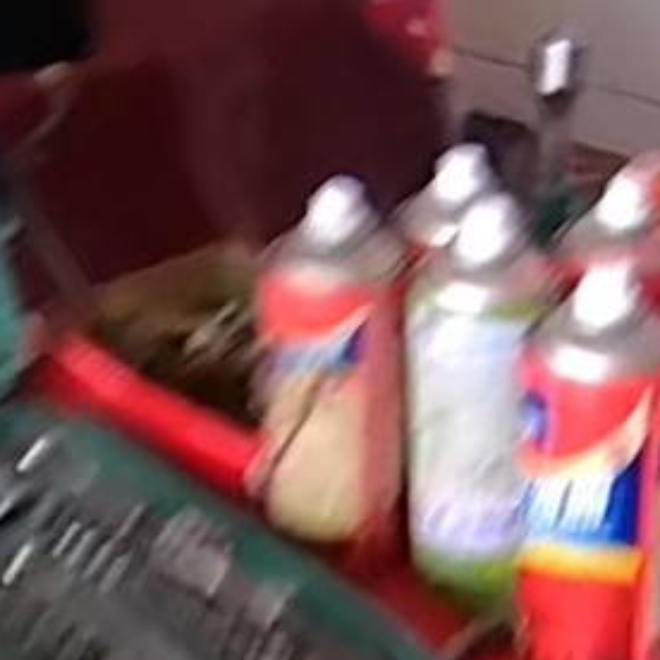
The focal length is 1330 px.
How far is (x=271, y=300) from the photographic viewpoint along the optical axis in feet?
1.896

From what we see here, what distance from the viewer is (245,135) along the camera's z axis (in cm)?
239.3

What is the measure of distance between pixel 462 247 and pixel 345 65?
1.769 metres

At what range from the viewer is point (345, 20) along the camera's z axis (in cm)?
221.5

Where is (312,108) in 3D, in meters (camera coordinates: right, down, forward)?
(-0.031, -0.387, 2.332)

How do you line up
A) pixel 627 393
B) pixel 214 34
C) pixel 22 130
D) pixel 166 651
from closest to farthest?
pixel 627 393, pixel 166 651, pixel 22 130, pixel 214 34

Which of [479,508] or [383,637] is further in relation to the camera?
[479,508]

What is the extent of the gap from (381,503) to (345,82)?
1751mm

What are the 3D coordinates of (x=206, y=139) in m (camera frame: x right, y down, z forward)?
(-0.220, -0.341, 2.407)

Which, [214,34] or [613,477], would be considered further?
[214,34]

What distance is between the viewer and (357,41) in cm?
223.8

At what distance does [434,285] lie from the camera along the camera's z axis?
554mm

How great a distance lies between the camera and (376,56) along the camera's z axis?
7.361ft

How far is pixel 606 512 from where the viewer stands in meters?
0.502

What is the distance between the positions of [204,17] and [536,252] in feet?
5.813

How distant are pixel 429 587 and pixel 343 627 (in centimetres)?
8.7

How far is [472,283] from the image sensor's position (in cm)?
54.7

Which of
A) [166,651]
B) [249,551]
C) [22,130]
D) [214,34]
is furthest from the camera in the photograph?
[214,34]

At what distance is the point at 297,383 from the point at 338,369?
0.063ft

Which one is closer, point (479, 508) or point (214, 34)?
point (479, 508)

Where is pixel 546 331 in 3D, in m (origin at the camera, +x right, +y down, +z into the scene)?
(0.081, 0.000, 0.497)

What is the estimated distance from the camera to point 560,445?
49.6cm

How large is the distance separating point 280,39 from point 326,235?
1.760 meters
